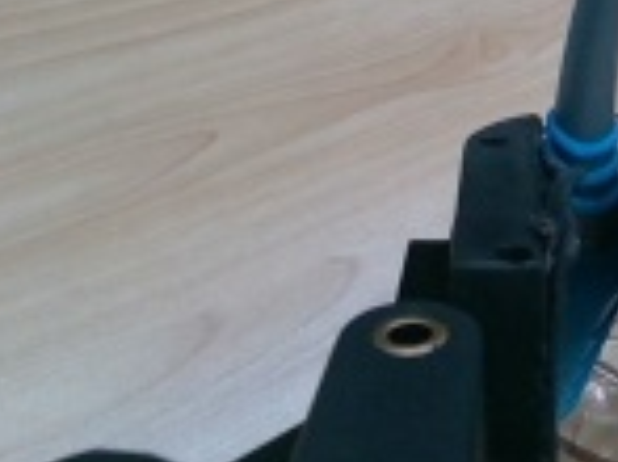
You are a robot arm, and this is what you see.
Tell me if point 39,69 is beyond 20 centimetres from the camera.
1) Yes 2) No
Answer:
1) Yes
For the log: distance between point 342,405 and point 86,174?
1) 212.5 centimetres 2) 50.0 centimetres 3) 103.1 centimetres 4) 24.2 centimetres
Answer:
4) 24.2 centimetres
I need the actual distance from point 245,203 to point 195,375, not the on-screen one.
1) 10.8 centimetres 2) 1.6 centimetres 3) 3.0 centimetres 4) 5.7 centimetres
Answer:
4) 5.7 centimetres
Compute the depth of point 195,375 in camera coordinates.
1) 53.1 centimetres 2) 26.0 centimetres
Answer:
2) 26.0 centimetres
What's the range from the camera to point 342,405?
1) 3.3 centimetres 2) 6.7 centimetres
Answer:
2) 6.7 centimetres
